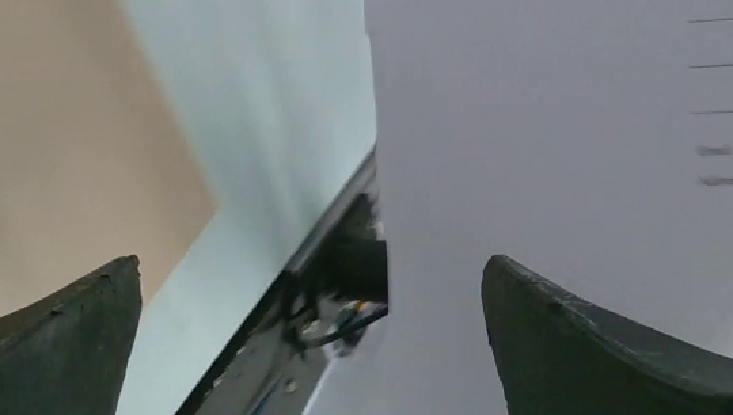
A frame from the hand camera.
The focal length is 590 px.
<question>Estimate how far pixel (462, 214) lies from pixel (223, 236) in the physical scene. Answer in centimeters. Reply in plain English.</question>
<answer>approx 24.8 cm</answer>
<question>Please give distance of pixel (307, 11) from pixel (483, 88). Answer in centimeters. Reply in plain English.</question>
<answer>They're about 36.1 cm apart.</answer>
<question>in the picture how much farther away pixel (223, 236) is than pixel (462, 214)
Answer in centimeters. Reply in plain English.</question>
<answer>By about 20.7 cm.</answer>
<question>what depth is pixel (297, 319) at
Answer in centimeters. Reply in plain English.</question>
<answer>It's 50.5 cm away.</answer>
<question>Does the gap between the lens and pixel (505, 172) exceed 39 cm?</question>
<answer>Nope.</answer>
